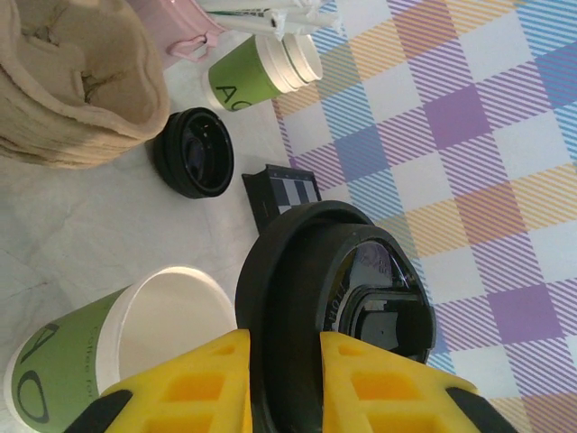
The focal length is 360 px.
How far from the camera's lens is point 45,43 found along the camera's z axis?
212 mm

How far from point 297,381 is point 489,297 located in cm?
63.0

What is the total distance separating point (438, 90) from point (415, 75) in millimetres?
51

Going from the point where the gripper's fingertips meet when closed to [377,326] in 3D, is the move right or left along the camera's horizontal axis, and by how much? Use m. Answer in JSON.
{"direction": "right", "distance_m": 0.034}

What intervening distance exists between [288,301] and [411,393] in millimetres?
39

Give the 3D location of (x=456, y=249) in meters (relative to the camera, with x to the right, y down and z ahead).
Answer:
(0.305, 0.056, 0.621)

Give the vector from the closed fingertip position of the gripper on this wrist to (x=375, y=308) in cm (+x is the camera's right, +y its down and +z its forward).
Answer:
(3.3, -0.2, 3.7)

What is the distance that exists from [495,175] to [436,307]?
25.0 cm

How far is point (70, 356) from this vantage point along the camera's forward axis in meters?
0.151

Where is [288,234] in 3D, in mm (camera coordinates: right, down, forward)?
(2, 5, 107)

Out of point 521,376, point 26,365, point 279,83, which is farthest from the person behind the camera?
point 521,376

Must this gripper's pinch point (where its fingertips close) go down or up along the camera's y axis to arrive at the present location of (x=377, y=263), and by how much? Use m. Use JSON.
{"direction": "up", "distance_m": 0.018}

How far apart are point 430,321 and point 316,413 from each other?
0.242 ft

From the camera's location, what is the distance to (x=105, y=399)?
0.061 m

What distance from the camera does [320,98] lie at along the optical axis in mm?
716

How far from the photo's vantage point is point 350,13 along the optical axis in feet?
2.244

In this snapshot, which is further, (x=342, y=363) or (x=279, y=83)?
(x=279, y=83)

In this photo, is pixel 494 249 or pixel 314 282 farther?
pixel 494 249

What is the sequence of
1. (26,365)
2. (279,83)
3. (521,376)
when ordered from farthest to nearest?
1. (521,376)
2. (279,83)
3. (26,365)

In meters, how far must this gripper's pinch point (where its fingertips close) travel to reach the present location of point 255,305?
0.015

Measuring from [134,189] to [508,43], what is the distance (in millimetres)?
624

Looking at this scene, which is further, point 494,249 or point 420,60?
point 420,60

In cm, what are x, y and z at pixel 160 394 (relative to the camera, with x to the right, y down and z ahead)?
(-2.2, 3.2, 6.3)

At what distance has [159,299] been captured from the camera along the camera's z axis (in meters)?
0.196

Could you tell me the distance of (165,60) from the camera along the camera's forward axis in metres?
0.325

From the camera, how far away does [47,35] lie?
213mm

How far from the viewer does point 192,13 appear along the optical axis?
282 millimetres
